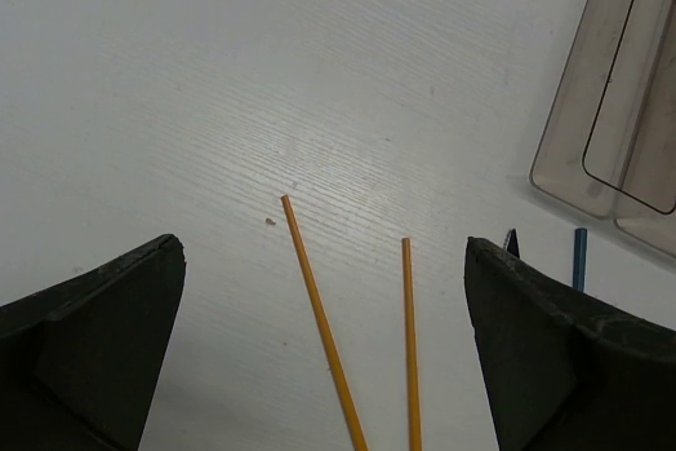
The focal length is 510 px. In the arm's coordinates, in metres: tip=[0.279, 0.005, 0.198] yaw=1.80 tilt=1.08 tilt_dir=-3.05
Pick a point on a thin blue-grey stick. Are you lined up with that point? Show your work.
Thin blue-grey stick: at (579, 237)
Spot straight below the gripper: (257, 266)
Gap right in the picture ~ 0.241 m
Gap up in the picture ~ 0.025 m
Picture right, in the arm's axes = (cos(yaw), sin(yaw)) = (cos(1.80), sin(1.80)) = (-0.227, 0.974)
Picture up, in the arm's axes = (-sin(yaw), cos(yaw)) = (-0.974, -0.227)
Move = gap right * picture right + gap up * picture up = 0.241 * (-0.227, 0.974) + 0.025 * (-0.974, -0.227) = (-0.079, 0.229) m
Target = tip + move = (0.279, 0.005) + (-0.079, 0.229) = (0.200, 0.234) m
Distance to move = sqrt((-0.079)**2 + 0.229**2) = 0.242 m
Lined up (within 0.02 m)? 0.242 >= 0.02, so no
